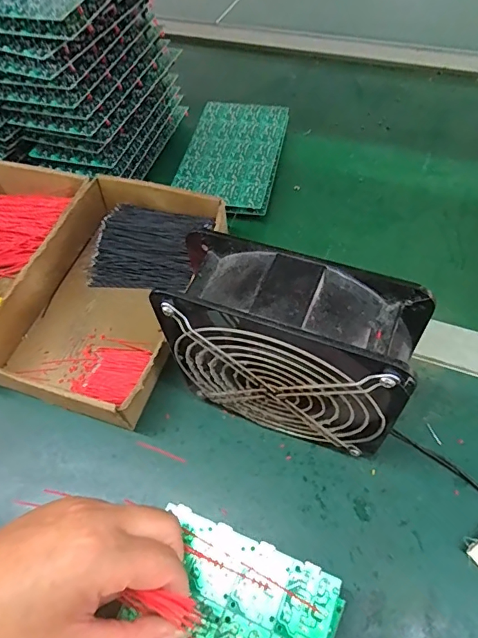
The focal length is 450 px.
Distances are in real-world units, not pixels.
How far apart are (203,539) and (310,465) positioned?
0.372ft

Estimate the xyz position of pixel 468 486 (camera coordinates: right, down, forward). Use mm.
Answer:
(163, 120, 320)

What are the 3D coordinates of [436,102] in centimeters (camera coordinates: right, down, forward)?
(25.8, -28.2, 58.7)

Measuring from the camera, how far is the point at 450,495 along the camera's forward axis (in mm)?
318

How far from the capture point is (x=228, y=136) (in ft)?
1.75

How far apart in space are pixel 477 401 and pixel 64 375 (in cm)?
34.3

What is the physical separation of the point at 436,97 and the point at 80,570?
0.66 m

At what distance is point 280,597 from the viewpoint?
0.23 m

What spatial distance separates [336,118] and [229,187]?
21.4cm

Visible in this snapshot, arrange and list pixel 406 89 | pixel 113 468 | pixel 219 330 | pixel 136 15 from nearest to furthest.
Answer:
pixel 219 330
pixel 113 468
pixel 136 15
pixel 406 89

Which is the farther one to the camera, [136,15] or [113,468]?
[136,15]

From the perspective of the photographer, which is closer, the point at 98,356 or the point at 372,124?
the point at 98,356

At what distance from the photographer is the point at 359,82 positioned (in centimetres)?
63.4

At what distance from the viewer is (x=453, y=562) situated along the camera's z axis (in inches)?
11.65

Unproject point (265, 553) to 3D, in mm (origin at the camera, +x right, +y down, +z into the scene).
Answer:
(14, 128, 246)

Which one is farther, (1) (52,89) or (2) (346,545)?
(1) (52,89)

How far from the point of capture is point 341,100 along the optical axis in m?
0.61

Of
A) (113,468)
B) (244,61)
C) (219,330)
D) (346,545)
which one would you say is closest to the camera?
(219,330)

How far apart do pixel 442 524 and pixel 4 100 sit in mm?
538

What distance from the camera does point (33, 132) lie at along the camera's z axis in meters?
0.48

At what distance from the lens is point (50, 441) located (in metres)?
0.37

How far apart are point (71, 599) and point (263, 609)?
9.9cm

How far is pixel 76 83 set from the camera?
1.361 feet
